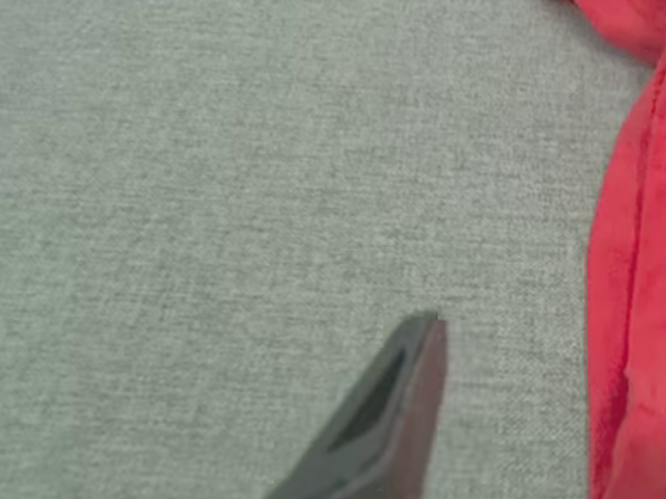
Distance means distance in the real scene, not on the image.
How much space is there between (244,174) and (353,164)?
0.02 metres

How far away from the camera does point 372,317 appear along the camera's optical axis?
6.40 inches

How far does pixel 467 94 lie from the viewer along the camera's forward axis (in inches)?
8.12

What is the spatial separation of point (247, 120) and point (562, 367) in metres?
0.10

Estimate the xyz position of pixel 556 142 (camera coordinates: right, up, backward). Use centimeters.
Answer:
(5.1, 2.6, -19.0)

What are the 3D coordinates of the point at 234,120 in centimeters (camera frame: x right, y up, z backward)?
(-2.1, 3.0, -20.8)

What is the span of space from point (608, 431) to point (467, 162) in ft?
0.25

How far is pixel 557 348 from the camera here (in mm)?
152

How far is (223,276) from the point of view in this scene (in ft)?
0.57

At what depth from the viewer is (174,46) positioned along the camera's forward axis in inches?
9.13

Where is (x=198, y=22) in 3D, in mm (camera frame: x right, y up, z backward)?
(-33, 59, -240)

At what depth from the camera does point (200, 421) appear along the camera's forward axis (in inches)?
6.04

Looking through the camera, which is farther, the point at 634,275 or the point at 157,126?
the point at 157,126

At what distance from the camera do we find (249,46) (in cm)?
22.9

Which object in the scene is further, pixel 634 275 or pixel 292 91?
pixel 292 91

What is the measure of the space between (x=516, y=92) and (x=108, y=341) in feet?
0.35

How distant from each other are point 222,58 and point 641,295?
0.13 meters

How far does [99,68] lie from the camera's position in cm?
22.8

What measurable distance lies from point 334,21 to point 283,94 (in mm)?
35

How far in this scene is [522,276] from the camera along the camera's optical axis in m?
0.16
